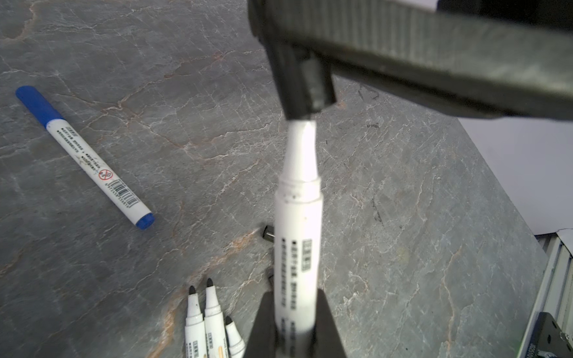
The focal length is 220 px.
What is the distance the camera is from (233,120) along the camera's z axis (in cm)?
25.0

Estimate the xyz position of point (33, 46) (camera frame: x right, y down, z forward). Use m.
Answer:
(-0.222, -0.109, 0.196)

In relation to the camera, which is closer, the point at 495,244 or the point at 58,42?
the point at 58,42

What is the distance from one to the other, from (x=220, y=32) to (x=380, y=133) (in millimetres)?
266

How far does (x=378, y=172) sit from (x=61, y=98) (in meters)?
0.351

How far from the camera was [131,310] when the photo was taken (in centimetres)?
16.0

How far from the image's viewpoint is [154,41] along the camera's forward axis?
0.244m

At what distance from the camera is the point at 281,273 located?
0.067 metres

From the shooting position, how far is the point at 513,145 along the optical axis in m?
0.448

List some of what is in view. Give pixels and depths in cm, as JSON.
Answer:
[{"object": "white pen", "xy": [298, 245], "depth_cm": 6.3}]

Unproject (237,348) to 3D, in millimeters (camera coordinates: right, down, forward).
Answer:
(-37, 119, 166)

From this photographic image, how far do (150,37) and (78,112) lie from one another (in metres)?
0.110

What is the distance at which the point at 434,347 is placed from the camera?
9.76 inches

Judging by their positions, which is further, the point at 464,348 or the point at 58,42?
the point at 464,348

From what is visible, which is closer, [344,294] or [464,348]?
[344,294]

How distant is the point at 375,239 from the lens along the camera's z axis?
26.9 centimetres

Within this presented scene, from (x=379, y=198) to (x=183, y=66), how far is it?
28.3 cm

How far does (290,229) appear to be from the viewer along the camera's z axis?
0.063 meters
